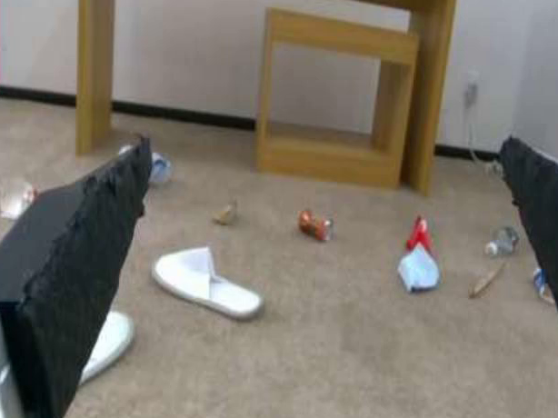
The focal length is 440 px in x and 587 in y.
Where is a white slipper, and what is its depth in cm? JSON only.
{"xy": [185, 272], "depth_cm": 96.3}
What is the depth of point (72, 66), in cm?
208.9
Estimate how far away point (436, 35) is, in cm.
174.1
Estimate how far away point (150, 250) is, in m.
1.078
